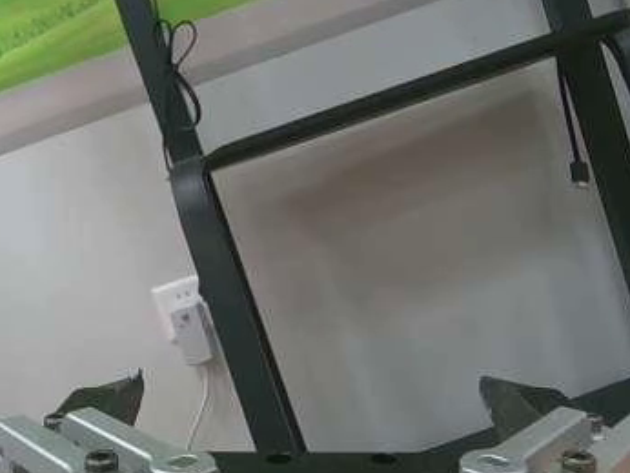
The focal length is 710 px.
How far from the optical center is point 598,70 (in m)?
0.907

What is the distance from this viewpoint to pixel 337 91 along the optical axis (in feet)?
3.296

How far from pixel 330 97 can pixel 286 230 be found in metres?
0.199

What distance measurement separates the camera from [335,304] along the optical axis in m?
1.045

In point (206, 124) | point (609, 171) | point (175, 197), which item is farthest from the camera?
point (206, 124)

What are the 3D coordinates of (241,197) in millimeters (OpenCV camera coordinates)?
(-106, -56, 1019)

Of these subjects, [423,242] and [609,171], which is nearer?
[609,171]

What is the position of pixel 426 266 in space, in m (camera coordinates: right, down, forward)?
(0.162, 0.044, 1.046)

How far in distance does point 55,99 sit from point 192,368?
0.436 meters

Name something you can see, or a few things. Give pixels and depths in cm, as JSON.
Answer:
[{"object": "white wall socket", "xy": [172, 299], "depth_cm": 102.4}]

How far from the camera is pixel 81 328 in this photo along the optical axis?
3.377ft

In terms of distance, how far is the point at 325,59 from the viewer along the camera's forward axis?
1.001 m

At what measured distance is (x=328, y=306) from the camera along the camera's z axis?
1.044 m

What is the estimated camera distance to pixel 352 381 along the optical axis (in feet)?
3.472

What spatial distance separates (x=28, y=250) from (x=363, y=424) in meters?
0.554

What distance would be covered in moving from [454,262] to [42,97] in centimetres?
63.6

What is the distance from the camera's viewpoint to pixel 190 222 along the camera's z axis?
75.9 cm
